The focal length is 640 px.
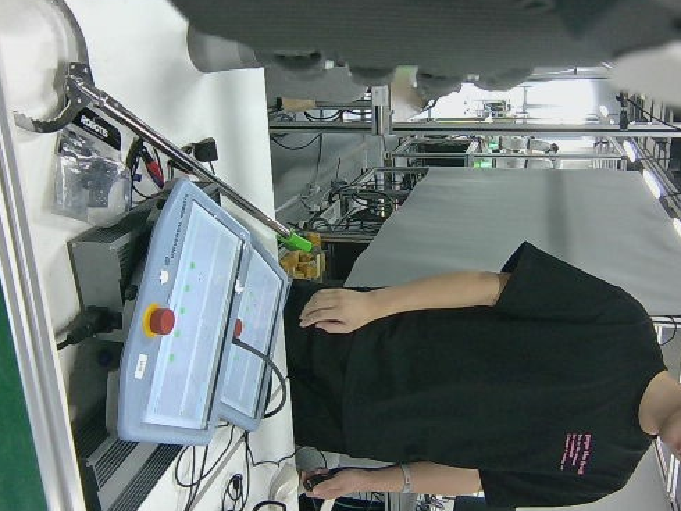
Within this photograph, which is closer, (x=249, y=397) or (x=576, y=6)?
(x=576, y=6)

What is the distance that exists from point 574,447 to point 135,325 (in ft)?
2.759

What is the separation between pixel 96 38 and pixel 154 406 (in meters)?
0.424

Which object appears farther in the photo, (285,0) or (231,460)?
(231,460)

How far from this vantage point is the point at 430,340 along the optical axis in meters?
1.230

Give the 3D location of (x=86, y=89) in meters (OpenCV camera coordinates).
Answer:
(-0.271, -0.178, 0.696)

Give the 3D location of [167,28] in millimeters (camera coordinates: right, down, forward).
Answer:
(-235, -310, 874)

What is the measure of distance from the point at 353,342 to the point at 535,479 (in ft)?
1.432

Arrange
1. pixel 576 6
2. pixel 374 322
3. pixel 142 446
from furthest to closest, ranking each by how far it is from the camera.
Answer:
1. pixel 374 322
2. pixel 142 446
3. pixel 576 6

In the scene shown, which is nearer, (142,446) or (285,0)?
(285,0)

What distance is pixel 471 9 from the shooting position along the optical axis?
0.282ft

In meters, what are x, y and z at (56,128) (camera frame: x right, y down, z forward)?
(-0.293, -0.132, 0.676)

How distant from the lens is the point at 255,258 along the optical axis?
102.1 centimetres

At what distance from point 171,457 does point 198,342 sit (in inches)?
6.71

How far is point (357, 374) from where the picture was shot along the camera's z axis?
1260mm

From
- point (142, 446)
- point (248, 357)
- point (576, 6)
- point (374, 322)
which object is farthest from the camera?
point (374, 322)

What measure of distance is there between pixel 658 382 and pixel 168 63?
38.65 inches

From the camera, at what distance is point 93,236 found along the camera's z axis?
28.76 inches

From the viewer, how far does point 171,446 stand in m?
0.875

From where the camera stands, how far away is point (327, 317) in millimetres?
1167

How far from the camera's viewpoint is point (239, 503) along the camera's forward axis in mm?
1174

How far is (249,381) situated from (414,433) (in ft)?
1.240

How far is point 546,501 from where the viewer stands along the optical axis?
4.077ft
